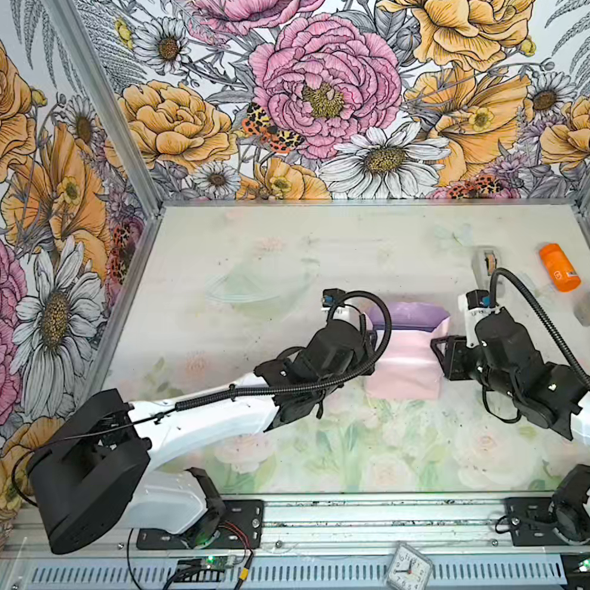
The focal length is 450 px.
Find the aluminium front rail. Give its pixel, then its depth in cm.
(327, 521), 77.1 cm
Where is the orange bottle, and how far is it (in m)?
(565, 277), 1.035 m
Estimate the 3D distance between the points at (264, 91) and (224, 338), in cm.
56.2
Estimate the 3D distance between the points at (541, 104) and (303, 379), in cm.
84.2
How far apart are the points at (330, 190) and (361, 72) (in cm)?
36.1
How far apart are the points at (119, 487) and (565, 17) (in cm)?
106.7
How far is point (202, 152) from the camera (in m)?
1.168
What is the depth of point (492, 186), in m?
1.265
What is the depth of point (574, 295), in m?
1.041
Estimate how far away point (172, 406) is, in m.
0.492
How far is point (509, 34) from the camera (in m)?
0.947
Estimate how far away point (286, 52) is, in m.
0.969
